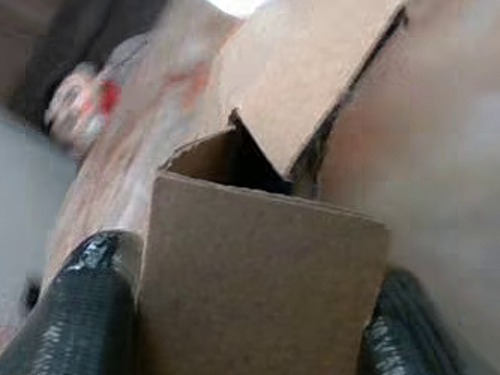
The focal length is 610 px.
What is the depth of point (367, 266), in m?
0.072
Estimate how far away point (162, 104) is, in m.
0.605
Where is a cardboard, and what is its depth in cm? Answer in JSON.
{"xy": [262, 281], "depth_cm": 7.4}
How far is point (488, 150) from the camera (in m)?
0.172
